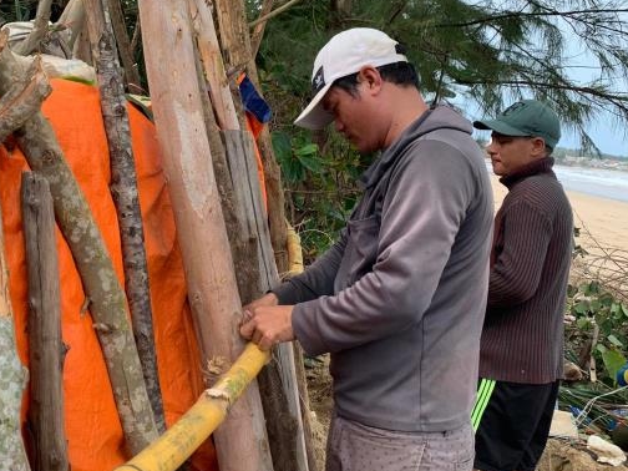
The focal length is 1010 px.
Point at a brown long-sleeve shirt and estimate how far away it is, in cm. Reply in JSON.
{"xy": [528, 279], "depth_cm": 263.8}
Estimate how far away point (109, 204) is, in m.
1.983
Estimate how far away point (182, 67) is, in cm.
206.1
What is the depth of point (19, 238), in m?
1.849
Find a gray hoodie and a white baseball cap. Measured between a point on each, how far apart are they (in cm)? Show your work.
Gray hoodie: pixel (405, 283), depth ≈ 189.8 cm
White baseball cap: pixel (345, 65), depth ≈ 206.4 cm
Difference in the image plane ≈ 44.3 cm
Depth difference = 206.4 - 189.8 = 16.6 cm
Distance = sqrt(difference in the image plane^2 + depth difference^2) = sqrt(44.3^2 + 16.6^2) = 47.3 cm
